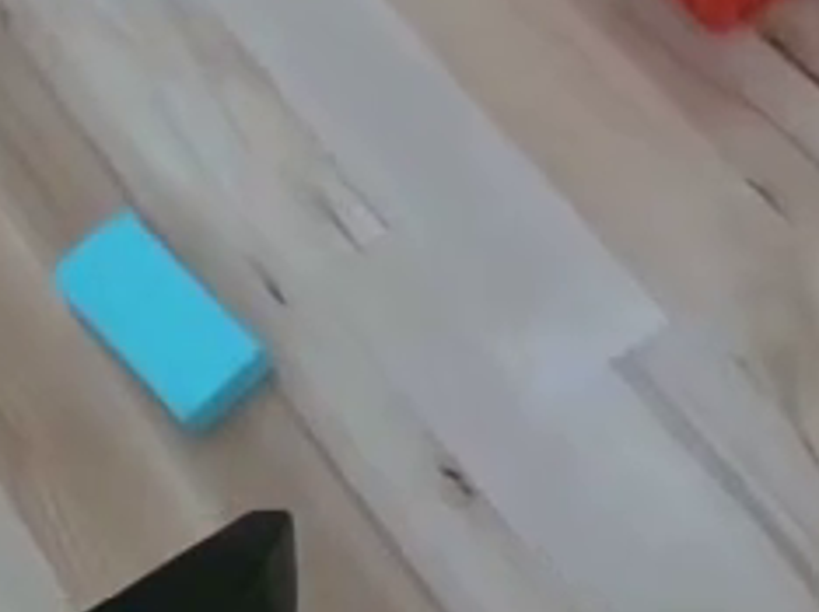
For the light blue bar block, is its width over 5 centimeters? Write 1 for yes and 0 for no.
0
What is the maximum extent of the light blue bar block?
6.3 centimeters
